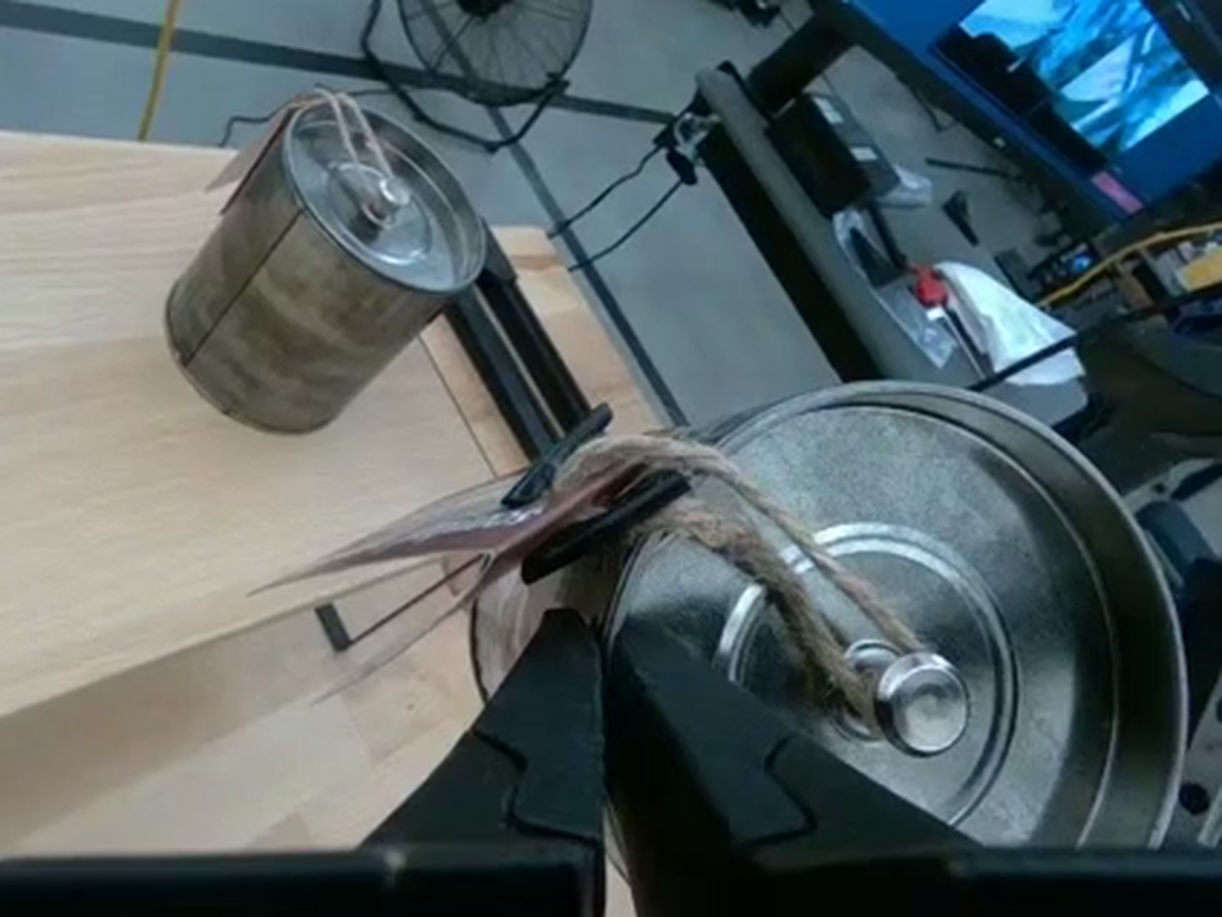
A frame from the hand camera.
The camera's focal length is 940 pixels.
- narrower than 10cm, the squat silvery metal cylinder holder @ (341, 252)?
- Yep
